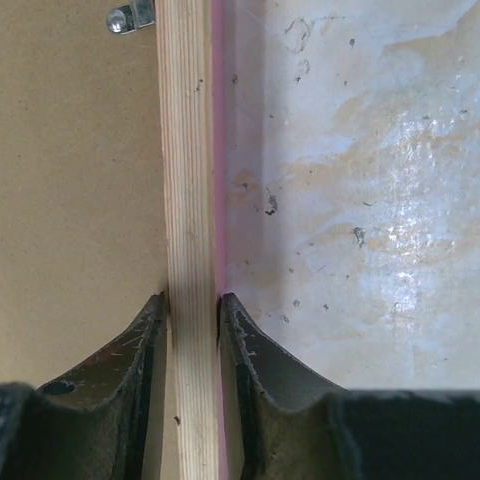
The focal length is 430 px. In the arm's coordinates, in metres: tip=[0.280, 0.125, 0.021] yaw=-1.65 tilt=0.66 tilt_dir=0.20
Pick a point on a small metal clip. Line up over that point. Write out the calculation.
Small metal clip: at (126, 25)
Spot straight below the gripper: (196, 302)
Error right in the image ≈ -0.023 m
Error up in the image ≈ 0.089 m
Image right, in the arm's axes = (cos(yaw), sin(yaw)) = (cos(-1.65), sin(-1.65)) = (-0.079, -0.997)
Image up, in the arm's axes = (-sin(yaw), cos(yaw)) = (0.997, -0.079)
Move = error right × image right + error up × image up = -0.023 × (-0.079, -0.997) + 0.089 × (0.997, -0.079) = (0.091, 0.016) m
Goal = tip + move = (0.280, 0.125) + (0.091, 0.016) = (0.371, 0.141) m
Distance to move = √(0.091² + 0.016²) = 0.092 m
Already lined up (within 0.02 m)? 0.092 ≥ 0.02, so no
